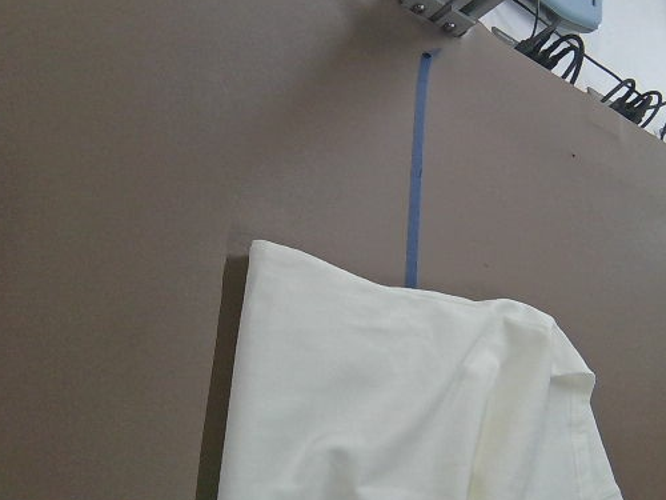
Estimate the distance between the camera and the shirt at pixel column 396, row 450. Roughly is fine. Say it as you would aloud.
three hundred seventy-eight millimetres
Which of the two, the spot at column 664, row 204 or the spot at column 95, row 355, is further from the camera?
the spot at column 664, row 204
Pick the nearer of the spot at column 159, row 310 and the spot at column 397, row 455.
the spot at column 159, row 310
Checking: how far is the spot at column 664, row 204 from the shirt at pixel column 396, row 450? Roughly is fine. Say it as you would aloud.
four hundred forty-eight millimetres
